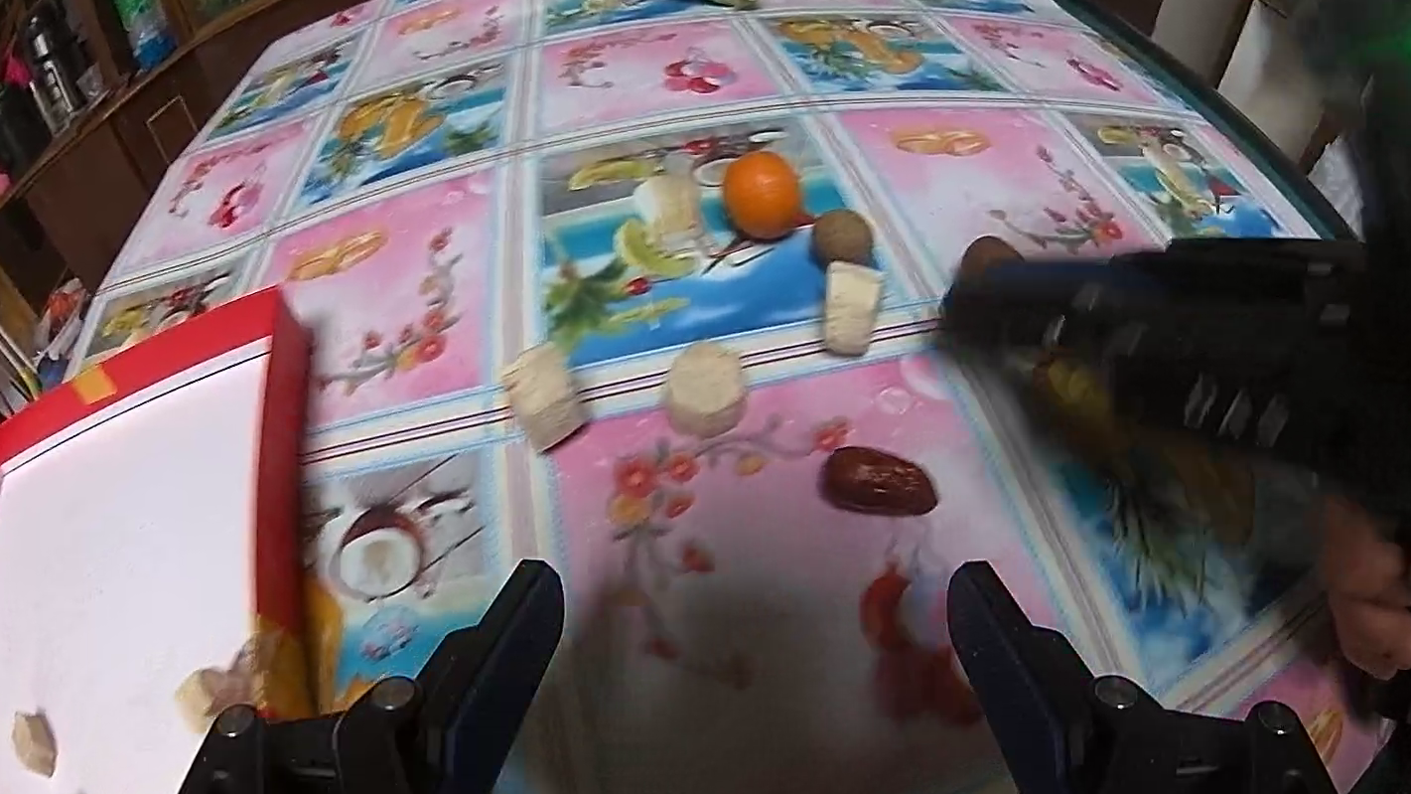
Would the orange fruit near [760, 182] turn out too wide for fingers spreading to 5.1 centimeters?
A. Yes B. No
B
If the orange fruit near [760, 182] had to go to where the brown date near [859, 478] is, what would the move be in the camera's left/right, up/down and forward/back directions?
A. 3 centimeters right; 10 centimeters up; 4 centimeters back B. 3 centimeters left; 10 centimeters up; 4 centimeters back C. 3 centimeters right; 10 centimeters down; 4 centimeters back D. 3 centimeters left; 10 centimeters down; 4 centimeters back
C
